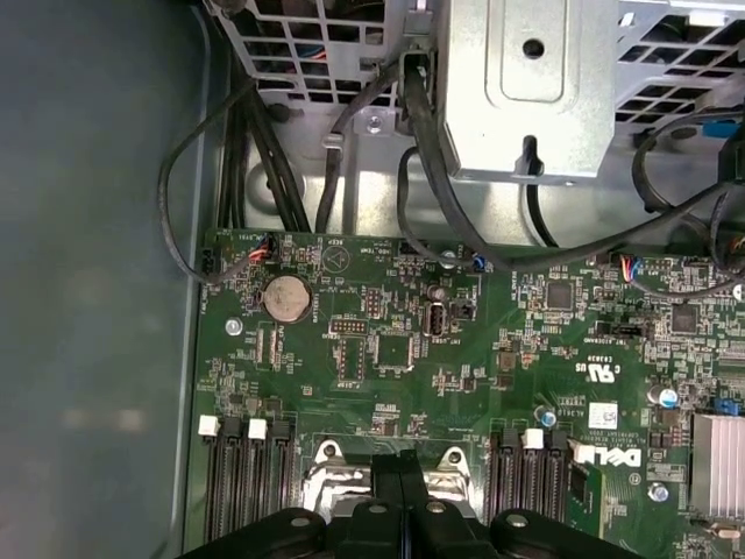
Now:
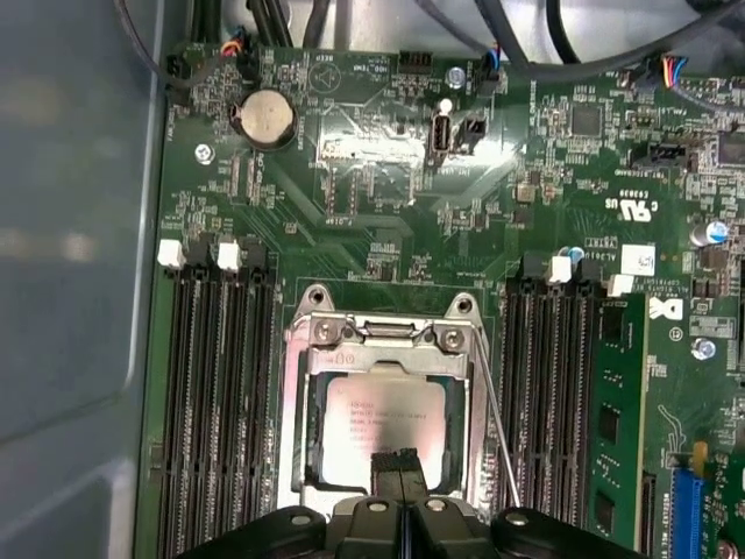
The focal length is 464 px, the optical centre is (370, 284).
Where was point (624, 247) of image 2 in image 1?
[591, 405]
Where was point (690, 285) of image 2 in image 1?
[647, 437]
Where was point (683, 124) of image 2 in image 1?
[642, 297]
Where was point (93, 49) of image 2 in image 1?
[149, 282]
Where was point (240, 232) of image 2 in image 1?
[264, 394]
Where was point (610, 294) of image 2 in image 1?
[576, 458]
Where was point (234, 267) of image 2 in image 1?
[262, 437]
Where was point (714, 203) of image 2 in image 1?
[668, 366]
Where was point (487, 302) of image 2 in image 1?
[474, 453]
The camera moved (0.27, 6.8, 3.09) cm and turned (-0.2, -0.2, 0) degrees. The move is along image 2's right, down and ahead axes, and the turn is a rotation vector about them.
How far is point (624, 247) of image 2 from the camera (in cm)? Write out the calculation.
Same point in image 1: (591, 405)
Lens distortion: small
Corrected for the turn = (591, 405) rotated by (0.2, 0.2, 0) degrees = (593, 403)
Disparity in y = 403 - 247 = 156 px
Pixels from centre = 403 - 284 = 119 px
Depth = (focal length × move down - pixels from centre × move ahead) / disparity = (464 × 6.8 - 119 × 3.09) / 156 = (3155.2 - 367.71) / 156 = 2787.49 / 156 = 17.9 cm
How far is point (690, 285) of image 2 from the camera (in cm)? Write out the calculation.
Same point in image 1: (647, 437)
Lens distortion: small
Corrected for the turn = (647, 437) rotated by (0.2, 0.2, 0) degrees = (649, 436)
Disparity in y = 436 - 285 = 151 px
Pixels from centre = 436 - 284 = 152 px
Depth = (focal length × move down - pixels from centre × move ahead) / disparity = (464 × 6.8 - 152 × 3.09) / 151 = (3155.2 - 469.68) / 151 = 2685.52 / 151 = 17.8 cm
